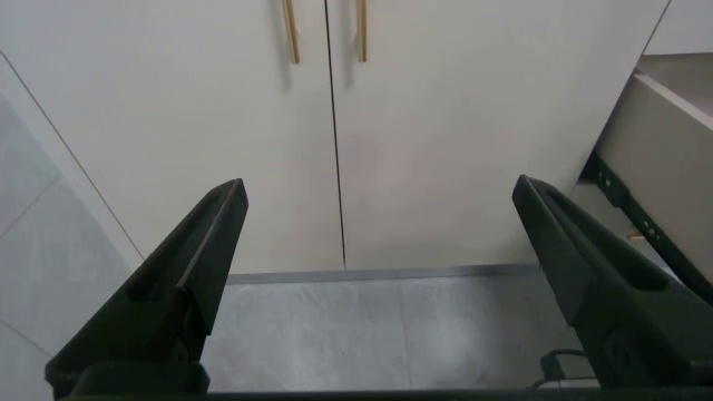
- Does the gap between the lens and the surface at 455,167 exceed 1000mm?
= No.
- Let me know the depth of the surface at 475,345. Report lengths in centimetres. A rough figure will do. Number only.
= 72
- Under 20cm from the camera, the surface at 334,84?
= No.
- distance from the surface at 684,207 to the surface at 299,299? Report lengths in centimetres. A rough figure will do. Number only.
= 67
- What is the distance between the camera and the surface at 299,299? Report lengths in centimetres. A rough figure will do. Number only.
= 80
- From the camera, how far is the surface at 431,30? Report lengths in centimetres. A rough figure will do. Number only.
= 43
